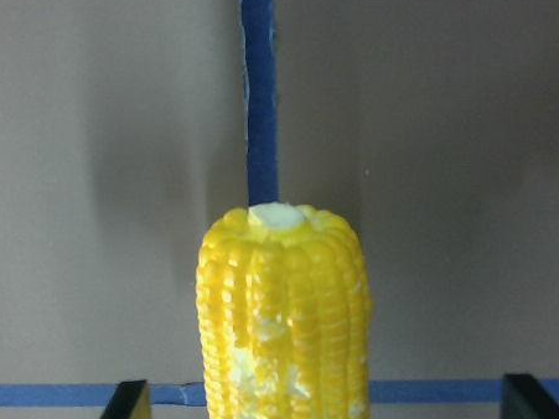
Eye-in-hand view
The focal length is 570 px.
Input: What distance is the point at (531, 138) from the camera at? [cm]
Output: About 18.3 centimeters.
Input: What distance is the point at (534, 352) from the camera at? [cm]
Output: About 21.0 centimeters.
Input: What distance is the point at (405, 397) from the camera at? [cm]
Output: About 21.7 centimeters.
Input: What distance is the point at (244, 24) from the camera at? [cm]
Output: About 17.3 centimeters.
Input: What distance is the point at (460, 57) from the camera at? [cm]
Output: About 17.5 centimeters.
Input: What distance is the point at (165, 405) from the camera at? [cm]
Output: About 22.0 centimeters.
